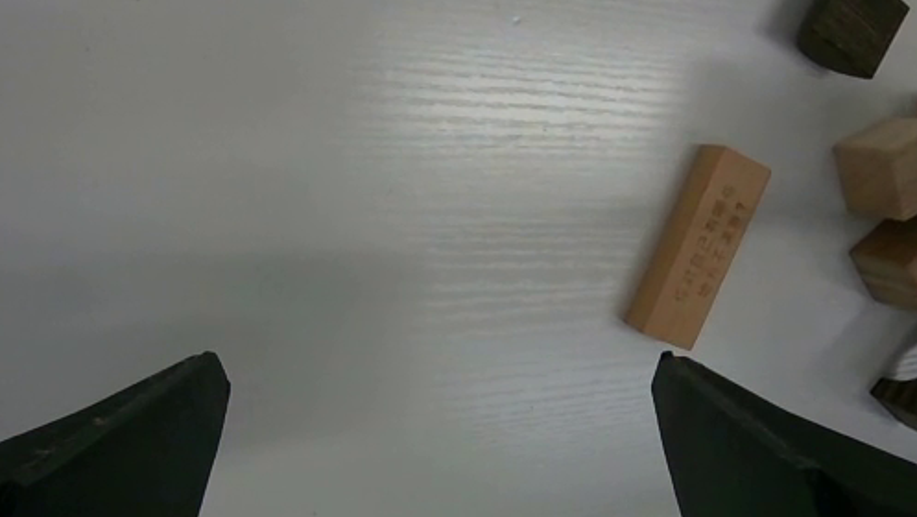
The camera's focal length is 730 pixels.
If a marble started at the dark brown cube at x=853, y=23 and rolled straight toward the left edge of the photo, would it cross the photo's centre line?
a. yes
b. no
a
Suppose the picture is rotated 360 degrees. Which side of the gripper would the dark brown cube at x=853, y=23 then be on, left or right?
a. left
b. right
b
